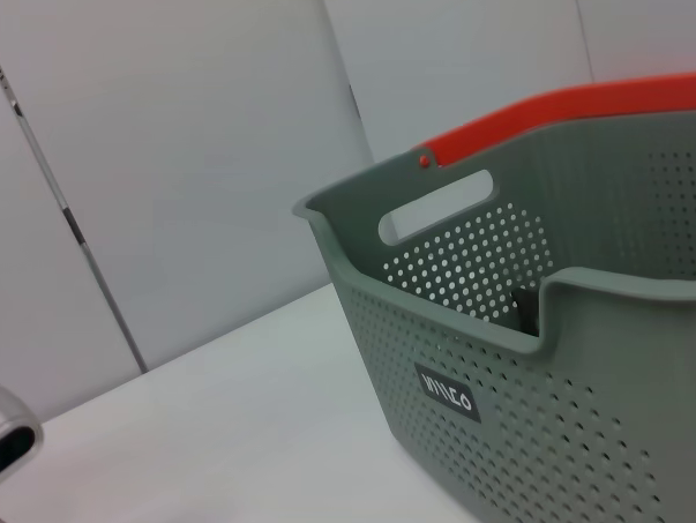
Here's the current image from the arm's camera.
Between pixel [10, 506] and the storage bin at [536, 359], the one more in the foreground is the storage bin at [536, 359].
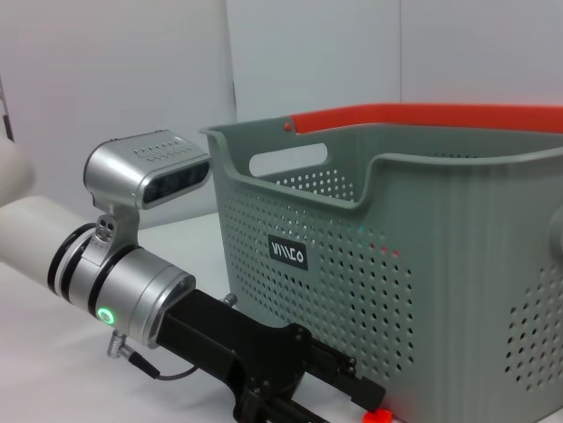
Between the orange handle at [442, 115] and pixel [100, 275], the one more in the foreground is pixel [100, 275].
